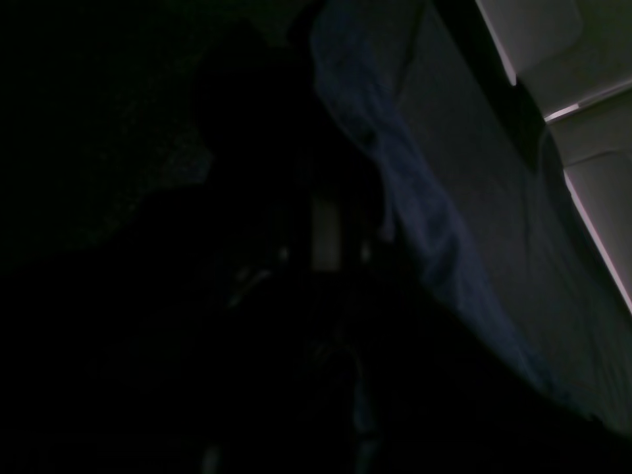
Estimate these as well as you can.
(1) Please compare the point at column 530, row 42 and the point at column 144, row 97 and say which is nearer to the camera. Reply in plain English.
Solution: Between the point at column 530, row 42 and the point at column 144, row 97, the one closer to the camera is the point at column 144, row 97.
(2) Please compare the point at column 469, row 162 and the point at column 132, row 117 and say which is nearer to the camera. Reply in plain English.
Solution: Between the point at column 469, row 162 and the point at column 132, row 117, the one closer to the camera is the point at column 132, row 117.
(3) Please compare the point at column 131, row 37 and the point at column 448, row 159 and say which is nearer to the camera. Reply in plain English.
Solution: Between the point at column 131, row 37 and the point at column 448, row 159, the one closer to the camera is the point at column 131, row 37.
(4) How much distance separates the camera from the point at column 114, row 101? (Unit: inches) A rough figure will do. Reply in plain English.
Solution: In camera coordinates, the point at column 114, row 101 has a depth of 5 inches.
